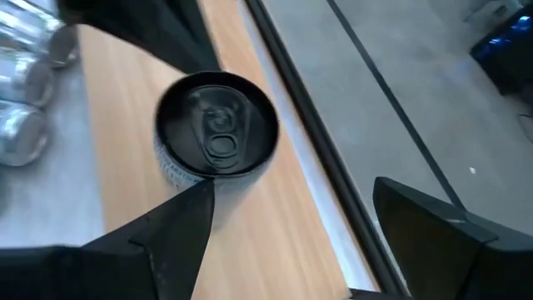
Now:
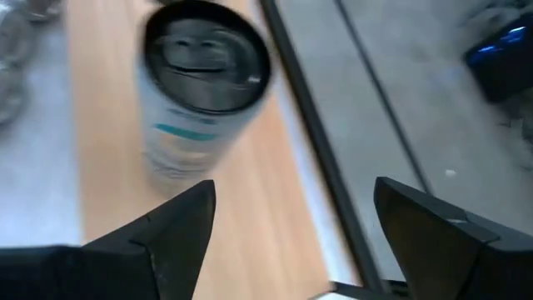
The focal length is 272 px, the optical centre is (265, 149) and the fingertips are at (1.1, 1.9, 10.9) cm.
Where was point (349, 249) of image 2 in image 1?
[365, 257]
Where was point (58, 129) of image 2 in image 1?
[82, 165]
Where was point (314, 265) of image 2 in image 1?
[330, 272]
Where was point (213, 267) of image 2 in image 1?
[233, 282]
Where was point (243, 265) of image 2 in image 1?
[261, 277]
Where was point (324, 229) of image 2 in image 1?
[339, 239]
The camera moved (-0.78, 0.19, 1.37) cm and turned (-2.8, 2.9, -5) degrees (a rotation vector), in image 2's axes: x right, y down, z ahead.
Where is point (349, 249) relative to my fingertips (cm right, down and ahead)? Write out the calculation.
Same point in image 1: (365, 257)
Lens distortion: small
With the camera's turn undone = (365, 257) rotated by (2.8, -2.9, 5) degrees = (339, 248)
Parallax in x = 339 - 349 = -10 px
Pixels from centre = 339 - 265 = 74 px
Depth = (focal length × move right - pixels from centre × move ahead) / parallax = (272 × (-0.78) - 74 × 1.37) / (-10) = (-212.16 - 101.38) / (-10) = -313.54 / (-10) = 31.4 cm
Right of the camera = (x - centre x) × depth / focal length = (349 - 265) × 31.4 / 272 = 9.7 cm
Down from the camera = (y - centre y) × depth / focal length = (249 - 149) × 31.4 / 272 = 11.5 cm
Offset = (right, down, depth) - fingertips = (9.7, 11.5, 31.4) - (1.1, 1.9, 10.9) = (8.6, 9.6, 20.5) cm
If I closed now, would that point be between the fingertips? no
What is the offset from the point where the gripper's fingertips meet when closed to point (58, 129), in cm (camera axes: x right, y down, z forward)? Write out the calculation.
Same point in image 1: (82, 165)
Lens distortion: small
With the camera's turn undone = (82, 165) rotated by (2.8, -2.9, 5) degrees = (61, 135)
Parallax in y = 135 - 129 = 6 px, too small to triangulate
Depth ≈ 25.6 cm
Right of the camera ≈ -19.8 cm
Down from the camera ≈ -1.9 cm
Offset = (right, down, depth) - fingertips = (-19.8, -1.9, 25.6) - (1.1, 1.9, 10.9) = (-20.9, -3.8, 14.7) cm
If I closed now, would that point be between the fingertips? no
